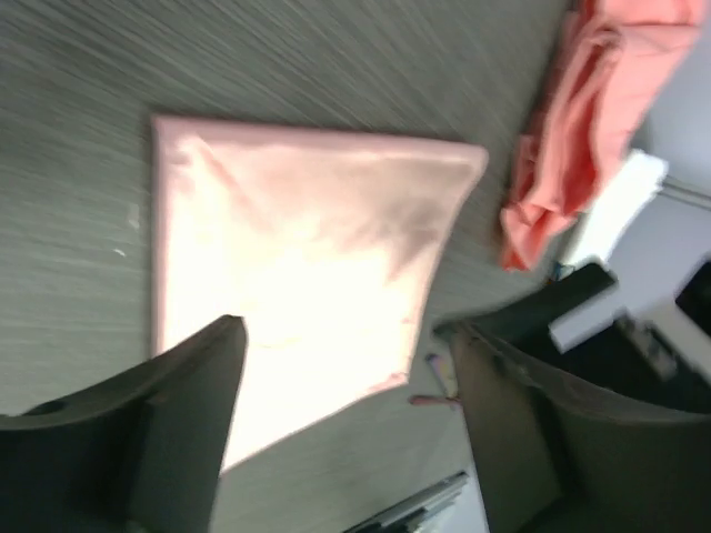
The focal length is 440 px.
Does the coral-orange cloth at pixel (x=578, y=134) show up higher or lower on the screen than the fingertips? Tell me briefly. In the 2D image, the coral-orange cloth at pixel (x=578, y=134) appears higher than the fingertips.
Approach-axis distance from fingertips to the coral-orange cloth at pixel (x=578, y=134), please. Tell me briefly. 27.5 cm more.
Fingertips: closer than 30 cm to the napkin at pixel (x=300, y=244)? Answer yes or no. yes
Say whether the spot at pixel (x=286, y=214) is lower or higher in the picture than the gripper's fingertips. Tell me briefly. The spot at pixel (x=286, y=214) is higher in the picture.
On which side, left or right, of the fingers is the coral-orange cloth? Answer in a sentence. I'd say right.
